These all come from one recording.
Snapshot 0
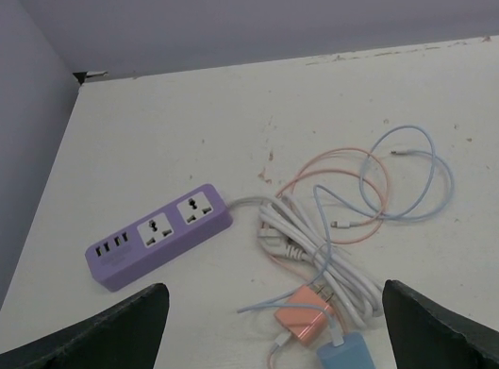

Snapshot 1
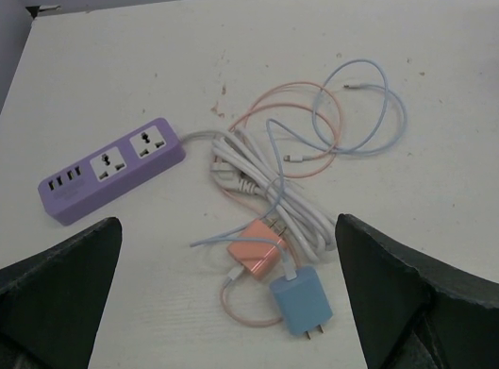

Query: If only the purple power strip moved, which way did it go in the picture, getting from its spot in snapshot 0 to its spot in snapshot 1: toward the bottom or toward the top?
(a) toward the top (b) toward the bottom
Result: (a) toward the top
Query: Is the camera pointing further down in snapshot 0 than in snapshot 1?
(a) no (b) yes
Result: (a) no
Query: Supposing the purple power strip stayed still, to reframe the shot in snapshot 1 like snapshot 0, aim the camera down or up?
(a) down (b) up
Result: (b) up
